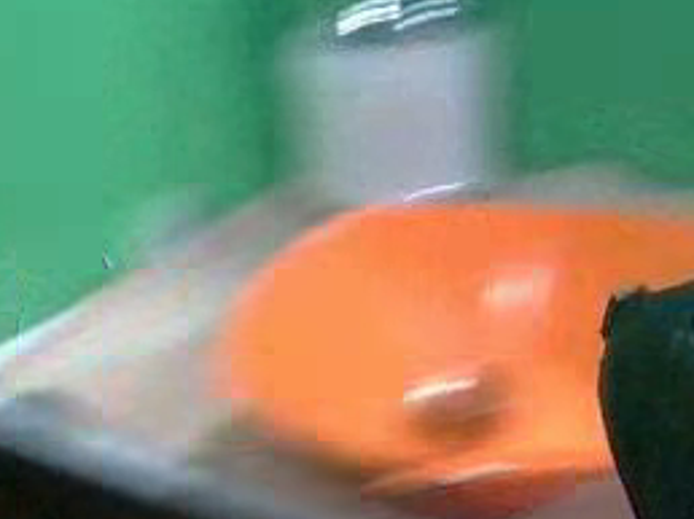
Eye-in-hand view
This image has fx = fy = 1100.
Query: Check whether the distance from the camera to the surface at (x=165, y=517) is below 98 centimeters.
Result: Yes
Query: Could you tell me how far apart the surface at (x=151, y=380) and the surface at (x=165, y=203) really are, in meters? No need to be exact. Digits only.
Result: 0.14
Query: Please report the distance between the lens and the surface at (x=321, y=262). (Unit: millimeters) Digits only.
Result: 458
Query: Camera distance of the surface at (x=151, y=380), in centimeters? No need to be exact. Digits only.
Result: 47
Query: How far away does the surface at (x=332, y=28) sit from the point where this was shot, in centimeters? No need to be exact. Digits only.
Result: 54
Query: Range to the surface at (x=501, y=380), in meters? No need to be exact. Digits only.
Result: 0.44
